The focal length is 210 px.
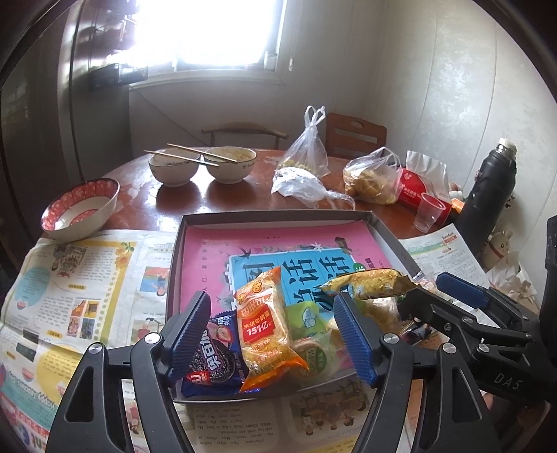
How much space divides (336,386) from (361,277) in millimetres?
109

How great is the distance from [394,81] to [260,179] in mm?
1186

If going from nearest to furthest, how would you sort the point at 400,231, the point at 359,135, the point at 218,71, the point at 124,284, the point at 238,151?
the point at 124,284
the point at 400,231
the point at 238,151
the point at 218,71
the point at 359,135

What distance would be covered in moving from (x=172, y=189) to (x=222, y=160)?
121mm

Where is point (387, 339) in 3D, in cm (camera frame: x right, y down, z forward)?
(4.6, 4.1, 7.2)

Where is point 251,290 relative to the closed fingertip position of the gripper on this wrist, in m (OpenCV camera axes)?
(-0.018, 0.006, 0.034)

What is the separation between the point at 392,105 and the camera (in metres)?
0.969

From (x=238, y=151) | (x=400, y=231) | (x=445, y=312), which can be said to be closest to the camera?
(x=445, y=312)

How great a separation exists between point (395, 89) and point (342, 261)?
1284 mm

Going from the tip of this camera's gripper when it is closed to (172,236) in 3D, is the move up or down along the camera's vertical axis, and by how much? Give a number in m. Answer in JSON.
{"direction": "up", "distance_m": 0.038}

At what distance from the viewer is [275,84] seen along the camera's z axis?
1.010 m

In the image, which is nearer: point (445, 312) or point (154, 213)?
point (445, 312)

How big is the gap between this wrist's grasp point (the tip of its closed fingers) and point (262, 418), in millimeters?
117

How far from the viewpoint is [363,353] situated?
72 mm

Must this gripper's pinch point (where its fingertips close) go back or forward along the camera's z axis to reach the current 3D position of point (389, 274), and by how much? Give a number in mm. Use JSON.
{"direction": "forward", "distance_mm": 27}

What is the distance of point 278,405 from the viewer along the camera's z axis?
146mm

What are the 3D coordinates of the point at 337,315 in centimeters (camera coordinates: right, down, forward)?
(3.5, 4.3, 11.1)

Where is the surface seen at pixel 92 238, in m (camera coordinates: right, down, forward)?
(-0.291, 0.000, 0.253)

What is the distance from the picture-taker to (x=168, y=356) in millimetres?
66

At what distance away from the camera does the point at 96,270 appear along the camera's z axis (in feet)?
0.709

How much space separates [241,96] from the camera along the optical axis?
102.0 cm

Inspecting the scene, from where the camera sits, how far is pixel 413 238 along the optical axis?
1.223ft

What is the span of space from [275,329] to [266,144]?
1240mm

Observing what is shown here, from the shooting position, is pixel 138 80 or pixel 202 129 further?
pixel 202 129

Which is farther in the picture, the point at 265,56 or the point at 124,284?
the point at 265,56

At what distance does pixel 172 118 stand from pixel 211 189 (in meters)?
0.938

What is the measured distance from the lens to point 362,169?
45.3 cm
